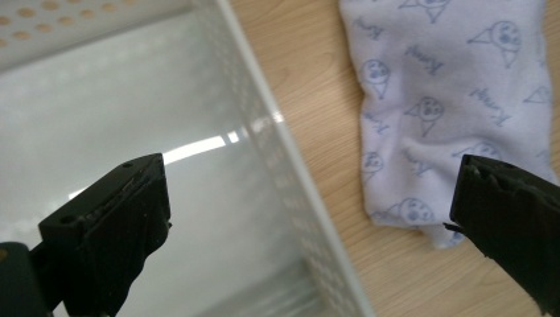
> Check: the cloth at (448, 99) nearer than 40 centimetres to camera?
yes
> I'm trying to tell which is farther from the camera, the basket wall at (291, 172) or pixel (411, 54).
pixel (411, 54)
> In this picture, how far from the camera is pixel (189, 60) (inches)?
around 9.0 inches
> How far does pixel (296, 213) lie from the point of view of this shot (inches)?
around 7.7 inches
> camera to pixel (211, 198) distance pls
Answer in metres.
around 0.216 metres
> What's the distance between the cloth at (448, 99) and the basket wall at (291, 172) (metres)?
around 0.118 metres
